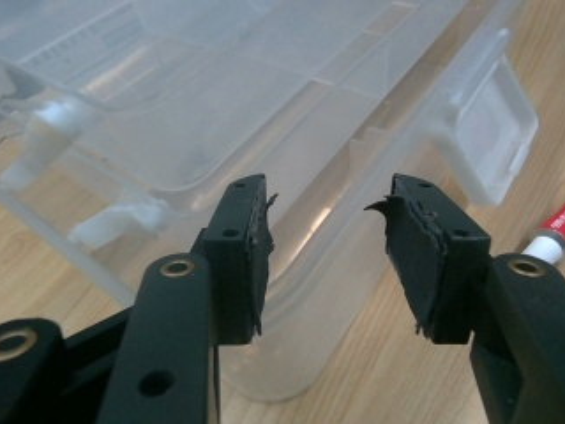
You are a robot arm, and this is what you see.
Query: Pixel column 166, row 311 vs pixel column 458, row 143, which is nearer the lens? Use a full sentence.
Result: Of pixel column 166, row 311 and pixel column 458, row 143, the shallower in depth is pixel column 166, row 311.
Query: Work out how far pixel column 548, row 50 is from the camera's viewpoint. Use a full sentence.
Result: The range from the camera to pixel column 548, row 50 is 324 mm.
Query: Please report the distance between the lens and pixel column 228, row 325. Use a full sentence.
Result: Pixel column 228, row 325 lies at roughly 83 mm from the camera.
Query: How far from the camera would you say pixel column 253, row 393 is? Use a full sentence.
Result: The range from the camera to pixel column 253, row 393 is 182 mm.
Query: depth of pixel column 75, row 218
Use a full sentence.
Result: Seen from the camera, pixel column 75, row 218 lies at a depth of 281 mm.
Query: what depth is pixel column 527, row 172 at
Use a full sentence.
Result: The distance between the lens and pixel column 527, row 172 is 245 mm.
Query: In three-dimensional space, how far apart are pixel column 228, row 325 and pixel column 458, row 143? Use a full sentence.
Result: Measured in 3D, the distance from pixel column 228, row 325 to pixel column 458, row 143 is 126 mm.
